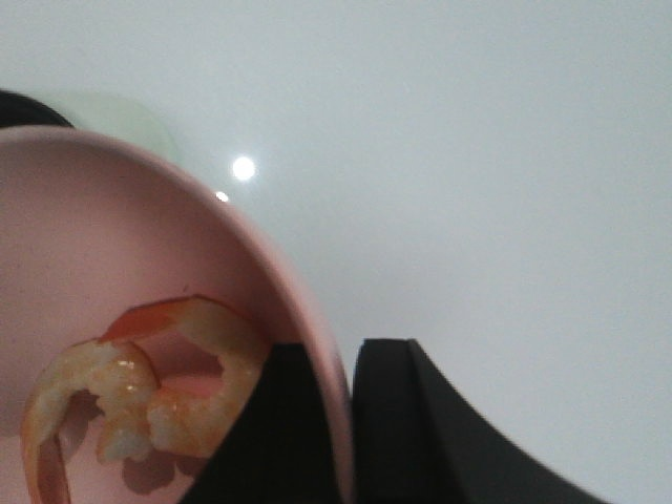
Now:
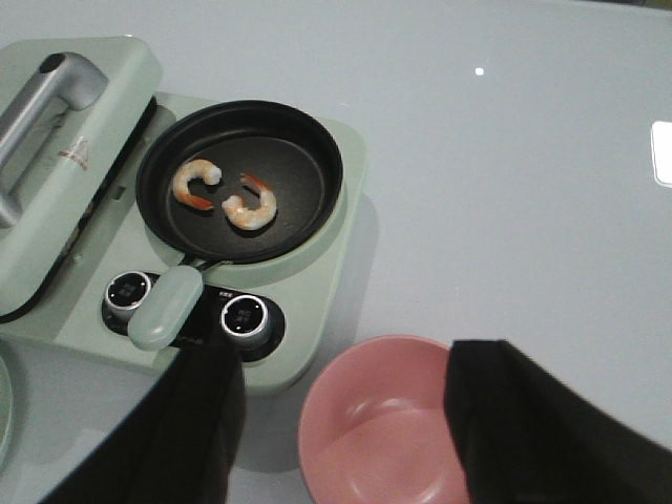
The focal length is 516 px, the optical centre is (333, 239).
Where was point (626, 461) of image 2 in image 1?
on the gripper
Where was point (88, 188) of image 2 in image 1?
out of view
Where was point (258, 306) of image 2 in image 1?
out of view
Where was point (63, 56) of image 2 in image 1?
out of view
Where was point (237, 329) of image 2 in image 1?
out of view
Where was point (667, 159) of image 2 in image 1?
out of view
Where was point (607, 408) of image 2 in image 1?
out of view
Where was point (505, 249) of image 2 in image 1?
[446, 271]
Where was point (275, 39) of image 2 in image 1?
out of view
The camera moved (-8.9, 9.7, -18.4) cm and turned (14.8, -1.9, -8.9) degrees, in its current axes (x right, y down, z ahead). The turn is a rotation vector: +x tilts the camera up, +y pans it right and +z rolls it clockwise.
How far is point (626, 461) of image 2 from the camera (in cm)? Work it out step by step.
Match in image 1: it moves with the camera, so can't triangulate
Depth by eye: about 6.9 cm
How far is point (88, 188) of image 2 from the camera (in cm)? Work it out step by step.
Match in image 1: out of view, so can't triangulate
Depth by eye: about 38.7 cm
